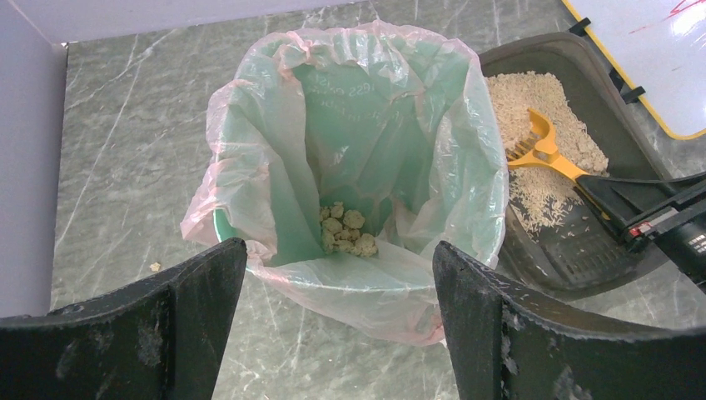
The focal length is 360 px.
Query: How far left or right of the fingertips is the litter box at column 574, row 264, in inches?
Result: 10.9 in right or so.
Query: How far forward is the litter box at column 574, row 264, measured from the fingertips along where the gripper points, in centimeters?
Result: About 13.8 cm.
